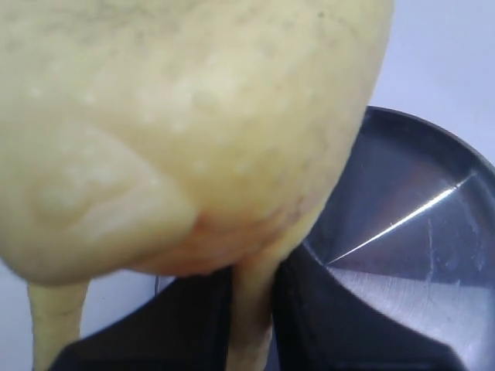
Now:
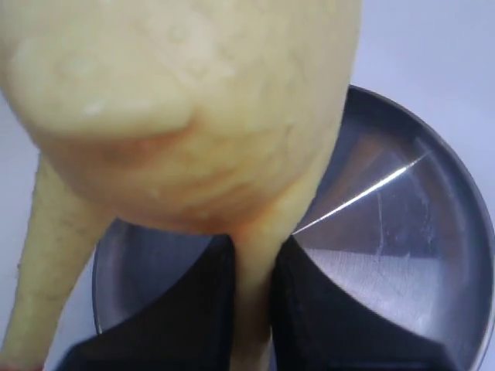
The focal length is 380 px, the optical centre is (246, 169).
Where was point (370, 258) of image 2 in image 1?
[420, 284]
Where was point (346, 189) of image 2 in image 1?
[394, 214]
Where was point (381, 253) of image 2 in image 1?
[431, 280]
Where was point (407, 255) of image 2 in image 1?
[458, 282]
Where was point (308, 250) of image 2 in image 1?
[356, 273]
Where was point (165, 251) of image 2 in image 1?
hidden
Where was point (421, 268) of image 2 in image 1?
[472, 296]
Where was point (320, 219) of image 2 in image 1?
[366, 242]
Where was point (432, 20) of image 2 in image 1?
[481, 46]
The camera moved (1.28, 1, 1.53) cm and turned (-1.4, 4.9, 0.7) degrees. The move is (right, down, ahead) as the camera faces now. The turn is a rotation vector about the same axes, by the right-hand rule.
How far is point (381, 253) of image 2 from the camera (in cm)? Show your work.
Match in image 1: (431, 280)
Lens distortion: small
Without the rotation = (431, 280) rotated by (1.4, -4.9, -0.7) degrees = (392, 264)
Disparity in x = 392 - 381 = 11 px
Pixels from centre = 392 - 246 = 146 px
Depth = (focal length × move right - pixels from centre × move ahead) / disparity = (380 × 1.28 - 146 × 1.53) / 11 = (486.4 - 223.38) / 11 = 263.02 / 11 = 23.9 cm
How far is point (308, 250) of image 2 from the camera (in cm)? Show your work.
Match in image 1: (356, 273)
Lens distortion: small
Without the rotation = (356, 273) rotated by (1.4, -4.9, -0.7) degrees = (322, 260)
Disparity in x = 322 - 308 = 14 px
Pixels from centre = 322 - 246 = 76 px
Depth = (focal length × move right - pixels from centre × move ahead) / disparity = (380 × 1.28 - 76 × 1.53) / 14 = (486.4 - 116.28) / 14 = 370.12 / 14 = 26.4 cm
